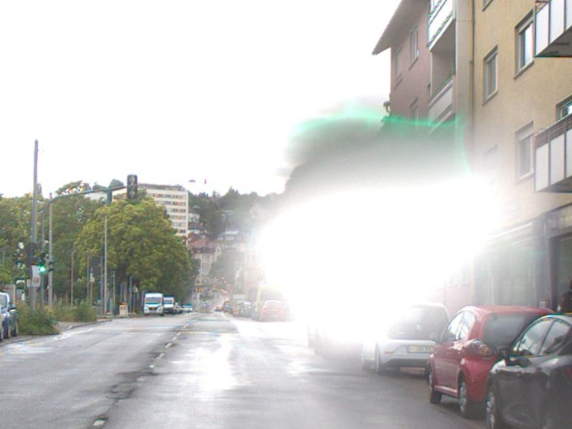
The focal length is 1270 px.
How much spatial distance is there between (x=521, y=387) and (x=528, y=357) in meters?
0.57

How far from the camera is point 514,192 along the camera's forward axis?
3413 cm

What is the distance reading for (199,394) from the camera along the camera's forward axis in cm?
1993

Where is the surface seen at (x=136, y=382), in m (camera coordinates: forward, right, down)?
(22.53, -2.68, 2.86)

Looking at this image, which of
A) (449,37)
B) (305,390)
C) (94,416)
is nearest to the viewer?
(94,416)

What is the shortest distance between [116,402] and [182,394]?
1937 mm

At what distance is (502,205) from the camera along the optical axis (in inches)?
1394

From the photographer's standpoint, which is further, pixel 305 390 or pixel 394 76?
pixel 394 76

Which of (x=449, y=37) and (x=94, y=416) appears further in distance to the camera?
(x=449, y=37)

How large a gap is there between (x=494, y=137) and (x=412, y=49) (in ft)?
55.1

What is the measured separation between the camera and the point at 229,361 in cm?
3015

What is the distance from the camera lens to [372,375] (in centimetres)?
2606

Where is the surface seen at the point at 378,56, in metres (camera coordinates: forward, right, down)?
(57.96, 4.16, -6.78)

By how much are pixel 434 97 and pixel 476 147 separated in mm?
5583

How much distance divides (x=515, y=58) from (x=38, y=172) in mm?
46002

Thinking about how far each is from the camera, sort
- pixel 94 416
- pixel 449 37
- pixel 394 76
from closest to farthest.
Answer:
pixel 94 416 → pixel 449 37 → pixel 394 76

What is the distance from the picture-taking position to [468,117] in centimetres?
3939

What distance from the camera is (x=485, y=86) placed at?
125ft

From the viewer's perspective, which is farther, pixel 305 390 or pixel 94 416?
pixel 305 390

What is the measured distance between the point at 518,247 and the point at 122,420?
19080mm

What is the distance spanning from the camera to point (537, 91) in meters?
31.8

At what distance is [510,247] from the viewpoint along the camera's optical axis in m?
33.6

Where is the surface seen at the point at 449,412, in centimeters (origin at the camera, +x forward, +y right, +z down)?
(1793, 231, 268)
